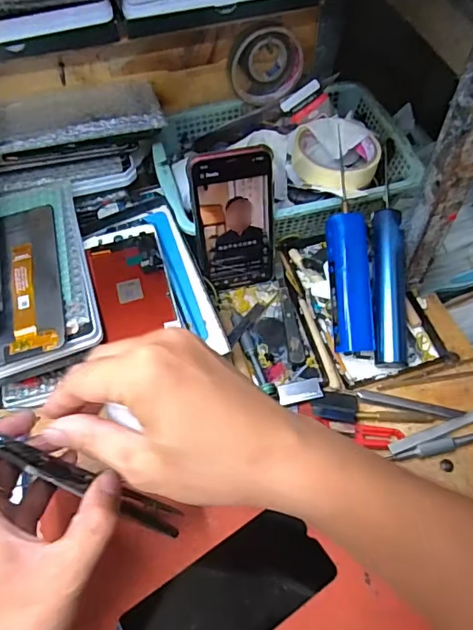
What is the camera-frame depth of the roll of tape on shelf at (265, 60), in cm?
54.5
